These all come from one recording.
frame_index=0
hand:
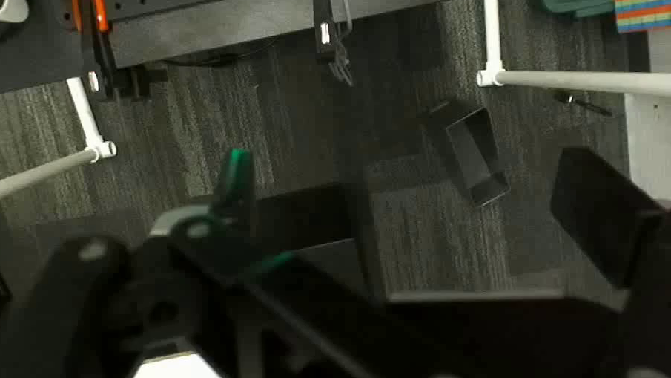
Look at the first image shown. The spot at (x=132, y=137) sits one hundred thirty-four centimetres from the camera.
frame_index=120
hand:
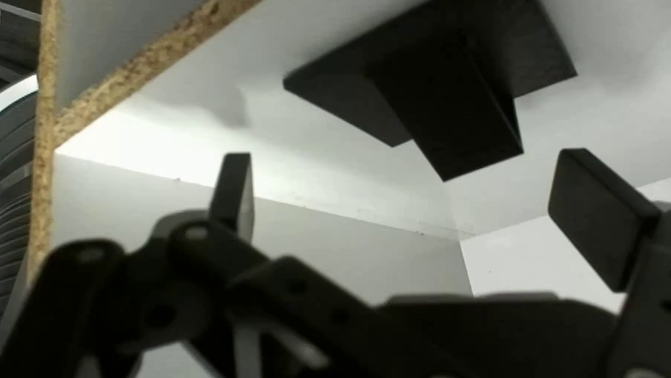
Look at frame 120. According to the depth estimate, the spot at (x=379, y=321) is eight centimetres from the camera.
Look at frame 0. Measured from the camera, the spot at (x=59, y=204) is one hundred thirty-seven centimetres away.
